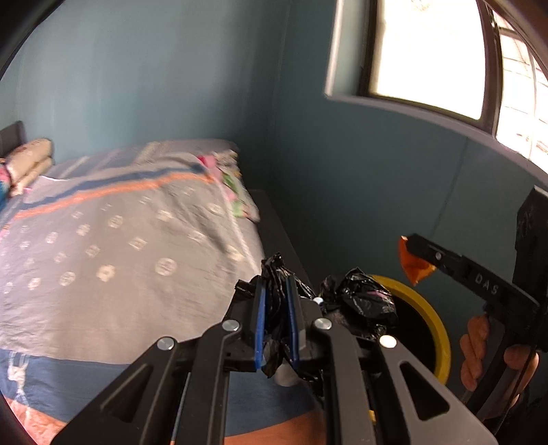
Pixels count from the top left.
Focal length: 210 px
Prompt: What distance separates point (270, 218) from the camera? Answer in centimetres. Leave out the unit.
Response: 149.9

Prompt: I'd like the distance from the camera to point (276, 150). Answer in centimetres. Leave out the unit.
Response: 149.1

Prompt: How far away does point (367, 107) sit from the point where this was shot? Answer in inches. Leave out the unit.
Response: 21.3

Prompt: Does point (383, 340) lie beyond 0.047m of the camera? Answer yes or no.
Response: yes

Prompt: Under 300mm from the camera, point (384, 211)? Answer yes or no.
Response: no

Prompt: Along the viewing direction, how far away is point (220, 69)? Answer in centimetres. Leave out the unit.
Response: 117.3

